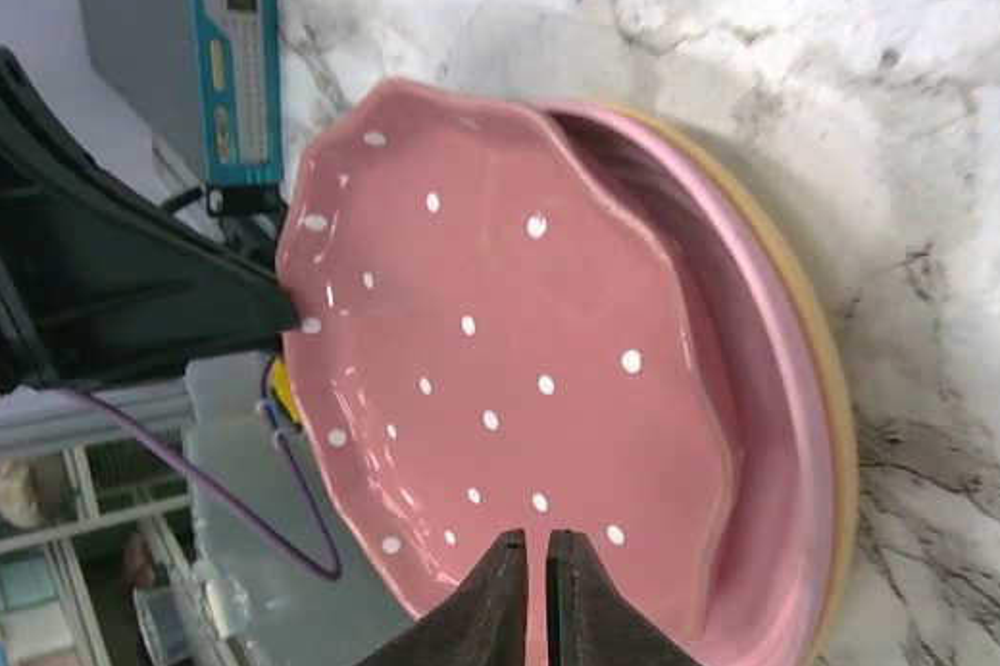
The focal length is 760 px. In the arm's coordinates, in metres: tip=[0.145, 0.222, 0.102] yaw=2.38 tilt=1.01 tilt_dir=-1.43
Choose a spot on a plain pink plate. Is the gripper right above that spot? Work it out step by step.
Plain pink plate: pixel (770, 586)
Going straight down, the gripper lands at: (738, 476)
Offset right in the image ≈ 0.003 m
Offset up in the image ≈ -0.033 m
Image right, in the arm's axes = (cos(yaw), sin(yaw)) = (cos(2.38), sin(2.38)) = (-0.724, 0.690)
Image up, in the arm's axes = (-sin(yaw), cos(yaw)) = (-0.690, -0.724)
Move = offset right × image right + offset up × image up = 0.003 × (-0.724, 0.690) + (-0.033) × (-0.690, -0.724) = (0.021, 0.026) m
Goal = tip + move = (0.145, 0.222) + (0.021, 0.026) = (0.166, 0.248) m
Distance to move = √(0.021² + 0.026²) = 0.033 m
Lined up (within 0.02 m)? 0.033 ≥ 0.02, so no
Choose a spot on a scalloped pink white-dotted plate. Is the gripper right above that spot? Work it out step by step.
Scalloped pink white-dotted plate: pixel (504, 358)
Going straight down, the gripper lands at: (738, 476)
Offset right in the image ≈ -0.086 m
Offset up in the image ≈ 0.018 m
Image right, in the arm's axes = (cos(yaw), sin(yaw)) = (cos(2.38), sin(2.38)) = (-0.724, 0.690)
Image up, in the arm's axes = (-sin(yaw), cos(yaw)) = (-0.690, -0.724)
Move = offset right × image right + offset up × image up = -0.086 × (-0.724, 0.690) + 0.018 × (-0.690, -0.724) = (0.050, -0.072) m
Goal = tip + move = (0.145, 0.222) + (0.050, -0.072) = (0.195, 0.150) m
Distance to move = √(0.050² + (-0.072)²) = 0.088 m
Lined up (within 0.02 m)? 0.088 ≥ 0.02, so no
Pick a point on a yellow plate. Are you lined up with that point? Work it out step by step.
Yellow plate: pixel (766, 230)
Going straight down, the gripper lands at: (738, 476)
Offset right in the image ≈ 0.001 m
Offset up in the image ≈ 0.057 m
Image right, in the arm's axes = (cos(yaw), sin(yaw)) = (cos(2.38), sin(2.38)) = (-0.724, 0.690)
Image up, in the arm's axes = (-sin(yaw), cos(yaw)) = (-0.690, -0.724)
Move = offset right × image right + offset up × image up = 0.001 × (-0.724, 0.690) + 0.057 × (-0.690, -0.724) = (-0.040, -0.041) m
Goal = tip + move = (0.145, 0.222) + (-0.040, -0.041) = (0.105, 0.181) m
Distance to move = √((-0.040)² + (-0.041)²) = 0.057 m
Lined up (within 0.02 m)? 0.057 ≥ 0.02, so no
